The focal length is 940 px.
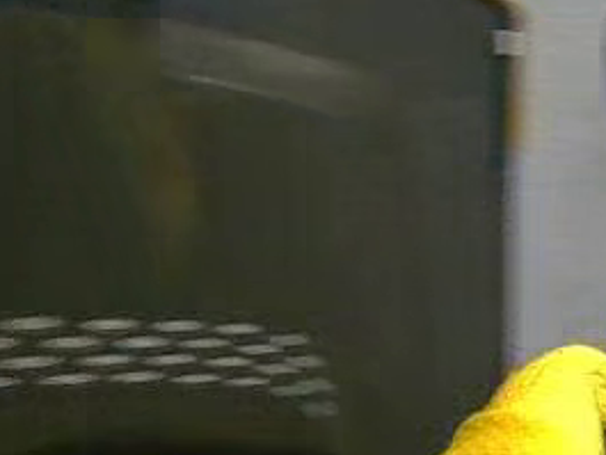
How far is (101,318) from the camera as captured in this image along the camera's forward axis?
30.0 centimetres

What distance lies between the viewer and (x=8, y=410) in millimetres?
291

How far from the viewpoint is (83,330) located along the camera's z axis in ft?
0.98

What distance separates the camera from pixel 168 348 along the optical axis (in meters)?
0.31

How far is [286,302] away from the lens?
0.32m

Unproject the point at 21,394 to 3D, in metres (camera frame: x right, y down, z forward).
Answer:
(-0.083, 0.051, 0.291)

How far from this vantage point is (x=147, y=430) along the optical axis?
12.15 inches

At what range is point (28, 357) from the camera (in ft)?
0.96

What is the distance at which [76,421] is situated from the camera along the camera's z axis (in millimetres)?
299

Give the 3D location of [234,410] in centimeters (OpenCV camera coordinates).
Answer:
(-2.3, 6.2, 31.9)

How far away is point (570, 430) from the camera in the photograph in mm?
91
